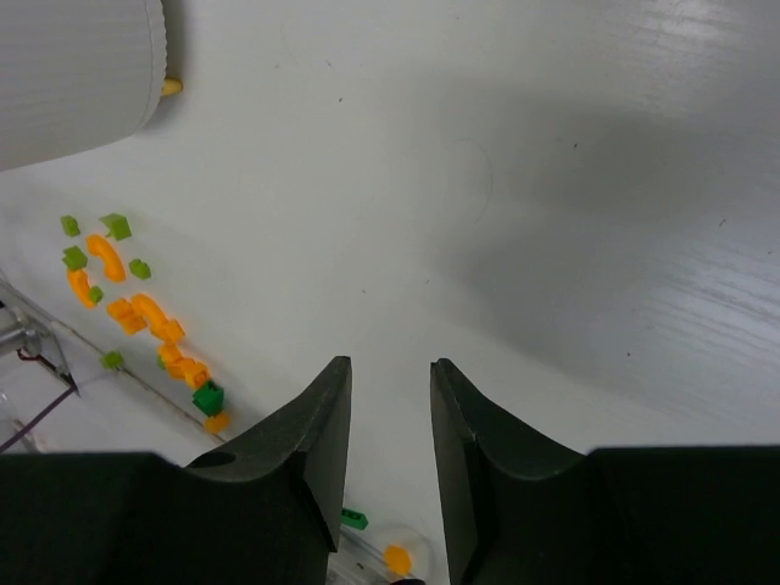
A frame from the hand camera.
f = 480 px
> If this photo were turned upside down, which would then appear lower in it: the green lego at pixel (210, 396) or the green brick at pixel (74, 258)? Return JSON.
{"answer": "the green brick"}
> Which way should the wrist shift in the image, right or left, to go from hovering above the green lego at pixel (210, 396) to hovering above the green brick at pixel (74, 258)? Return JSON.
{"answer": "left"}
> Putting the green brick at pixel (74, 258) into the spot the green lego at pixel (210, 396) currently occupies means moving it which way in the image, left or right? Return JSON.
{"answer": "right"}
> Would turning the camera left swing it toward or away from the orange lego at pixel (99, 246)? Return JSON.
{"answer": "toward"}
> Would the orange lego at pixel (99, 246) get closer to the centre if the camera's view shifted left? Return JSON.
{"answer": "yes"}
